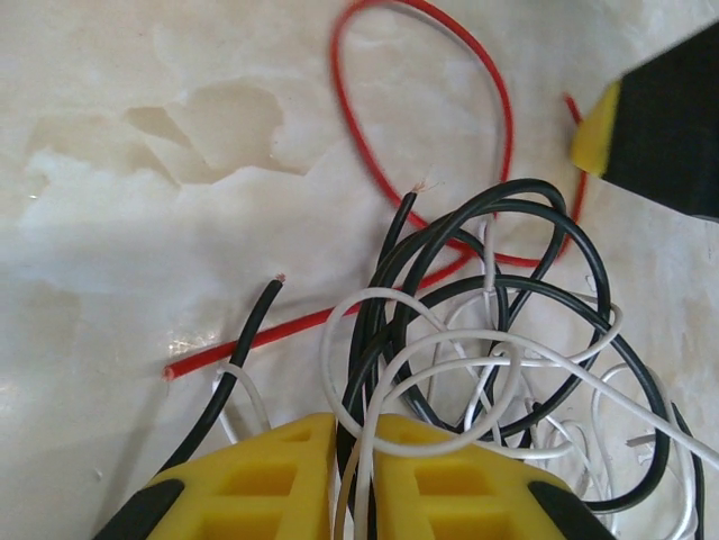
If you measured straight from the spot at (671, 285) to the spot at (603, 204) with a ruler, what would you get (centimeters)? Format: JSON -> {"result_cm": 6.2}
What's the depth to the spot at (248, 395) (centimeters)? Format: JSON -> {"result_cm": 10.8}
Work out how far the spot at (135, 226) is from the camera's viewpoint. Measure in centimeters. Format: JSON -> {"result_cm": 10.1}
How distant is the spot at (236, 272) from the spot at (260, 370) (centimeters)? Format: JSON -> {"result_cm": 2.5}
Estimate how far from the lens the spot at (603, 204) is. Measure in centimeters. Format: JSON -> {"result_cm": 19.9}
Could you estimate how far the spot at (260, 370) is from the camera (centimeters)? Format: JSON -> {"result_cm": 11.1}
